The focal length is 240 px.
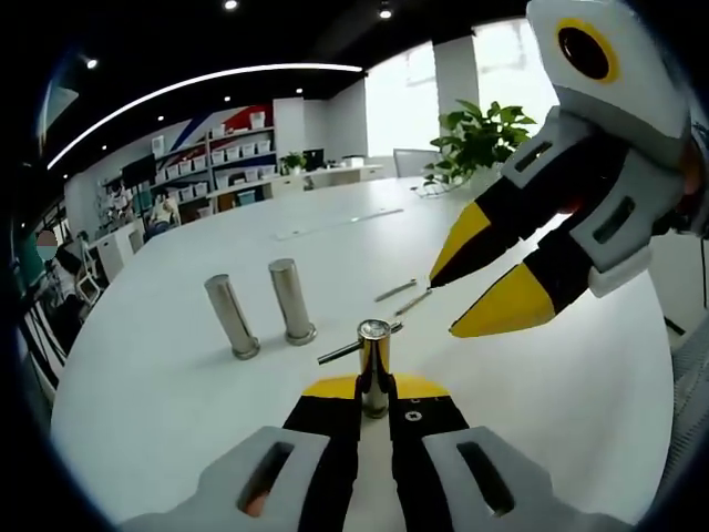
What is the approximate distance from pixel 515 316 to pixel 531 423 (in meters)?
0.083

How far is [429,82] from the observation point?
2.485 metres

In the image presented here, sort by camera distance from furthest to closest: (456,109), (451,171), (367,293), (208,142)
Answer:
1. (208,142)
2. (456,109)
3. (451,171)
4. (367,293)

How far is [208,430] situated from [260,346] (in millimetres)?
83

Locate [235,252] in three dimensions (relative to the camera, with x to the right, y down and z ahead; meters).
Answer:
(-0.232, -0.034, 0.360)

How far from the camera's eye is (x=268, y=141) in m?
4.172

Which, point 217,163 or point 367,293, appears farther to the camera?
point 217,163

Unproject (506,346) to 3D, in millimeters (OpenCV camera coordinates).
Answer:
(105, 57, 151)

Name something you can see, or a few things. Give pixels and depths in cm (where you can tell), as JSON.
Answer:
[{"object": "short metal pin", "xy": [376, 360], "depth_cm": 9.7}, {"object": "cotter pin", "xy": [341, 350]}]

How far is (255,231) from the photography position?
467 millimetres

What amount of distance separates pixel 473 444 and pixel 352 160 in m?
4.028

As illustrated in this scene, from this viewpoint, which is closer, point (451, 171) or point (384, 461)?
point (384, 461)

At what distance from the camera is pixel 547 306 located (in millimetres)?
68

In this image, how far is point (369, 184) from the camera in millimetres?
1029

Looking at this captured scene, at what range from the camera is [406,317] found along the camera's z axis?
0.195 meters

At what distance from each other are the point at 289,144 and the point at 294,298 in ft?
18.078

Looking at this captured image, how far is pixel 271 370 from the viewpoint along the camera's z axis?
0.477 feet

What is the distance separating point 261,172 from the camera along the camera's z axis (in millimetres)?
4259
